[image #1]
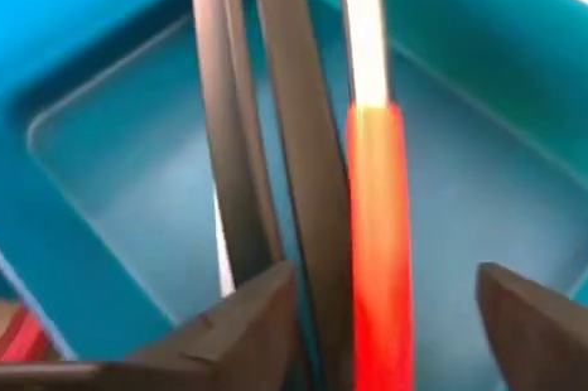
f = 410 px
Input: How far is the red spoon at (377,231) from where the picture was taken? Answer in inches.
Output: 5 inches
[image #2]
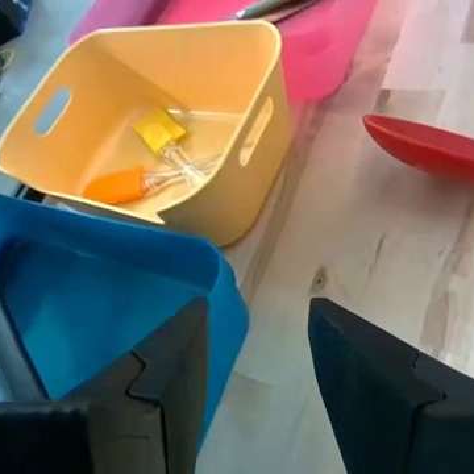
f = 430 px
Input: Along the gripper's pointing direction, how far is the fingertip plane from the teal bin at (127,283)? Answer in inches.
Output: 7 inches
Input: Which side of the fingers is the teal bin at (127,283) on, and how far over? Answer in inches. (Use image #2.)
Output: Left: 3 inches
